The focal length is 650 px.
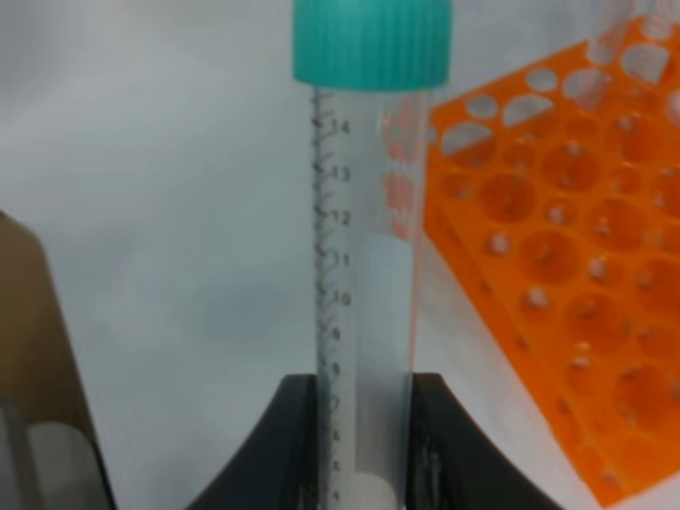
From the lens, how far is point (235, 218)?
15.50 inches

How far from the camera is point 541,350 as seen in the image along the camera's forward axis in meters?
0.290

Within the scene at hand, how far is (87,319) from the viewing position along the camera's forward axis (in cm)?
37.5

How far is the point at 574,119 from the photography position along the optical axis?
13.95 inches

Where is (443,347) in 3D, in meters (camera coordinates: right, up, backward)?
(0.054, -0.049, -0.346)

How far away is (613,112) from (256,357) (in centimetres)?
23.8

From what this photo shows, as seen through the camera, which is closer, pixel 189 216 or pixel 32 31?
pixel 189 216

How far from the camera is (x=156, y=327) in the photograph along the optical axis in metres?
0.370

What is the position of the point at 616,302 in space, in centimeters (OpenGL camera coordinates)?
(12.5, -2.1, -29.8)

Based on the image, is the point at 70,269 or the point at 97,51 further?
the point at 97,51

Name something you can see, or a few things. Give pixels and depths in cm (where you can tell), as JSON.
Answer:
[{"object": "tube", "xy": [364, 245]}, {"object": "rack", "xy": [574, 275], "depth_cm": 30.7}]

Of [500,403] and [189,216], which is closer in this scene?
[500,403]

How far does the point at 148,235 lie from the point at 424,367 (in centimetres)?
18.3

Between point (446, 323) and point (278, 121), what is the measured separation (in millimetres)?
171

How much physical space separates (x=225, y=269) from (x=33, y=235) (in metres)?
0.125

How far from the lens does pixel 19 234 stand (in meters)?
0.403

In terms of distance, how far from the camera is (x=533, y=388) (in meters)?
0.316

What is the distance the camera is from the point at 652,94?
14.34 inches
